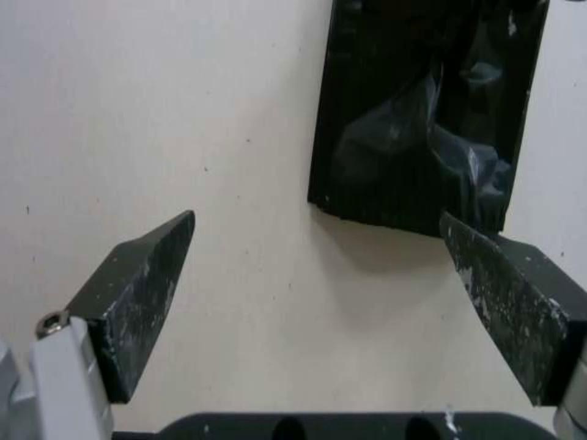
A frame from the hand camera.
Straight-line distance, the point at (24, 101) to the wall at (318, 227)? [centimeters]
The real-world distance between the point at (24, 101) and the wall at (318, 227) is approximately 43.8 centimeters.
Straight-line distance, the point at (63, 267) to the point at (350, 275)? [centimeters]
The real-world distance between the point at (63, 267) and the point at (350, 275) is approximately 45.6 centimeters.
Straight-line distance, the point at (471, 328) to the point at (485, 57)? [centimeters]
The real-world distance between the point at (471, 328) and the point at (485, 57) is approximately 35.2 centimeters.
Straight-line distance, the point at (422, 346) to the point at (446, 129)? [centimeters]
The real-world distance between the point at (422, 346) and the point at (446, 129) is approximately 30.2 centimeters.
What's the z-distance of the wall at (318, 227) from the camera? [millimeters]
The depth of the wall at (318, 227) is 484 millimeters.
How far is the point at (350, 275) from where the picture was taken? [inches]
The point at (350, 275) lies at roughly 20.0 inches from the camera.
